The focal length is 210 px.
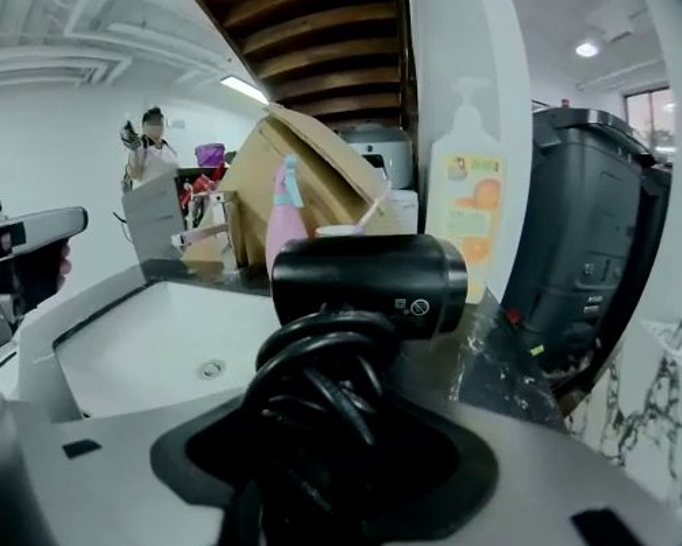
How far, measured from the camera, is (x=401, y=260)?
0.384 ft

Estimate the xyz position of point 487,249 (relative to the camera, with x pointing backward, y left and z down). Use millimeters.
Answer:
(-241, -191, -33)

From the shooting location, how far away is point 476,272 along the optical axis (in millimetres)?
256

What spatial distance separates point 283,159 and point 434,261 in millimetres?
302

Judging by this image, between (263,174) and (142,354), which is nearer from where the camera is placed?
(142,354)

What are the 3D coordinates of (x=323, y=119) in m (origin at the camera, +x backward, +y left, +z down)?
(-1.943, 0.158, -1.648)

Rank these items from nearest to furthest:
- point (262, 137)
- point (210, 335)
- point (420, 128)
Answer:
1. point (210, 335)
2. point (262, 137)
3. point (420, 128)

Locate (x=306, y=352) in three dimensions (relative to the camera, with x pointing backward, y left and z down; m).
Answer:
(-0.075, 0.013, 0.031)

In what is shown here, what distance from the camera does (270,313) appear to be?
0.889ft

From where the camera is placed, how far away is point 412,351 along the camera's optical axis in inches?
7.76

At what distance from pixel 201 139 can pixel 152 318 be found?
3116 millimetres

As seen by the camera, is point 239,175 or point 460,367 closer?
point 460,367

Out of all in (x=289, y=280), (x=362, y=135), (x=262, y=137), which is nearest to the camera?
(x=289, y=280)

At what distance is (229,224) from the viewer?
1.205 feet

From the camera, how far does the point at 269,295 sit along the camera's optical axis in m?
0.318

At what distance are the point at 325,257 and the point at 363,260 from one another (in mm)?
22

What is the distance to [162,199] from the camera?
605 mm

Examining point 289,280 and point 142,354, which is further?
point 142,354

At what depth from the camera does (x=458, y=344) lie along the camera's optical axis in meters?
0.202

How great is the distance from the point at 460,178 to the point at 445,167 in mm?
22

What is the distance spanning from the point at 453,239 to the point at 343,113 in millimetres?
2222

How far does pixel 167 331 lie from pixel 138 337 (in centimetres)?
5.0

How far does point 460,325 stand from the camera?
0.231 m
